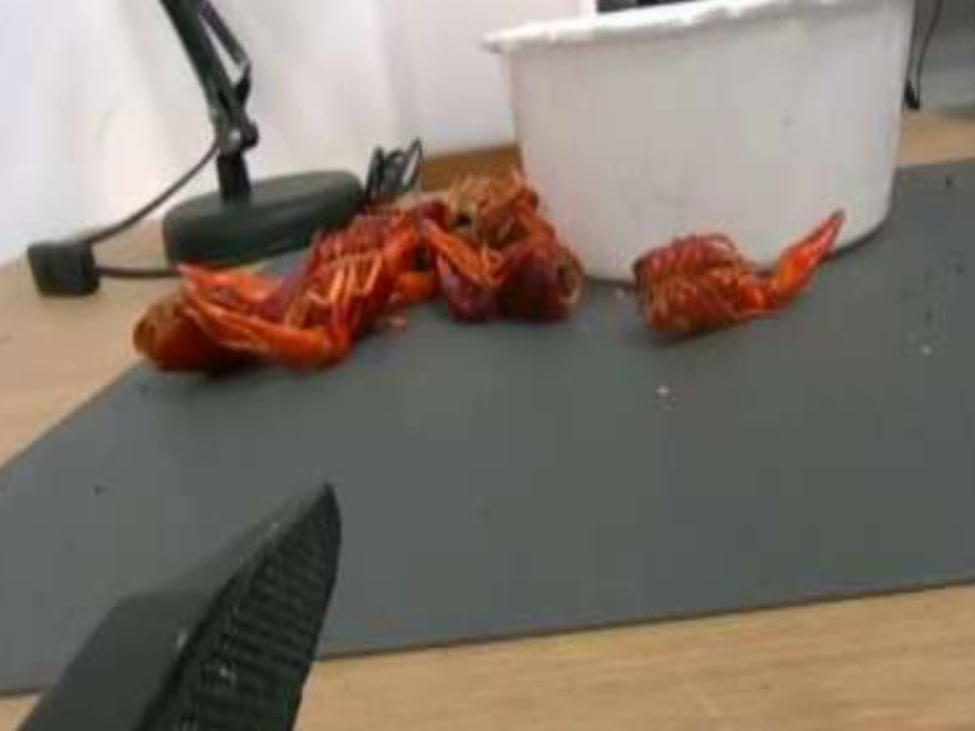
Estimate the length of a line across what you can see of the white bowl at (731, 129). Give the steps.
Real span ≈ 17.9 cm
Edges: (525, 157), (901, 106)
Span in pixels = √((901 − 525)² + (157 − 106)²) = 379 px
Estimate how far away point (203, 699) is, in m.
0.083
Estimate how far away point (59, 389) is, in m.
0.388
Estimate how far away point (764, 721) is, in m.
0.158
